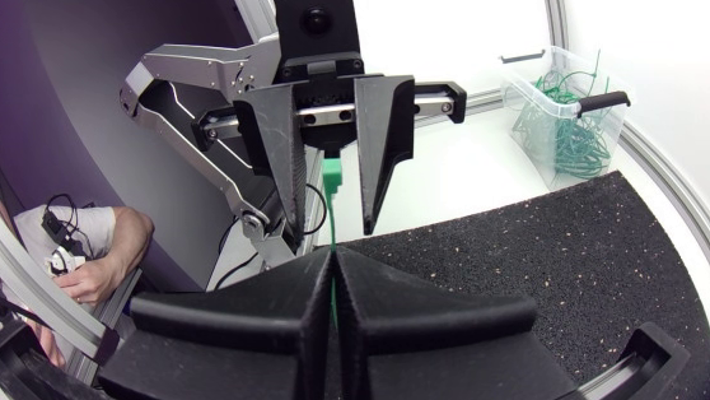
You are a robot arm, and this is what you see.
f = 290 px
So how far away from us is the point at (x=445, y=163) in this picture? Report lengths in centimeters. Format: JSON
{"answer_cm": 57.8}
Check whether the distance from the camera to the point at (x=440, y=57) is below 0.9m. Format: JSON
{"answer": true}
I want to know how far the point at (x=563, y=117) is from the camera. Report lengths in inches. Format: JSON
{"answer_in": 11.8}
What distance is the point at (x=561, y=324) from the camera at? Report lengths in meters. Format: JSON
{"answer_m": 0.256}
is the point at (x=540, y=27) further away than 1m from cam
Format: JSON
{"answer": false}
